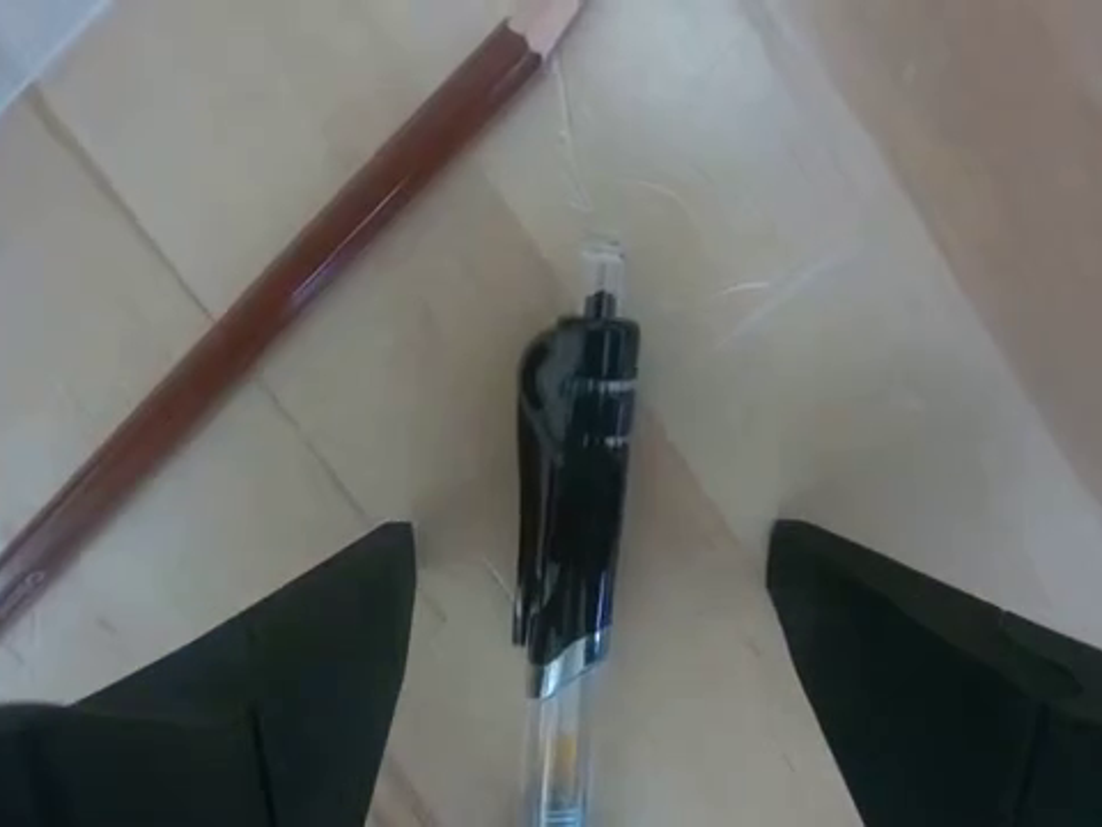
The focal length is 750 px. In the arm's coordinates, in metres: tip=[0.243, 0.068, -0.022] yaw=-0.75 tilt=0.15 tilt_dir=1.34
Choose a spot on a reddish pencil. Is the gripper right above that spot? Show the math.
Reddish pencil: pixel (503, 65)
Where the gripper would land: (594, 545)
Error right in the picture ≈ -0.013 m
Error up in the picture ≈ 0.063 m
Picture right, in the arm's axes = (cos(yaw), sin(yaw)) = (cos(-0.75), sin(-0.75)) = (0.732, -0.682)
Picture up, in the arm's axes = (-sin(yaw), cos(yaw)) = (0.682, 0.732)
Move = error right · picture right + error up · picture up = -0.013 · (0.732, -0.682) + 0.063 · (0.682, 0.732) = (0.033, 0.055) m
Goal = tip + move = (0.243, 0.068) + (0.033, 0.055) = (0.276, 0.123) m
Length of the move = √(0.033² + 0.055²) = 0.064 m
Lined up (within 0.02 m)? 0.064 ≥ 0.02, so no
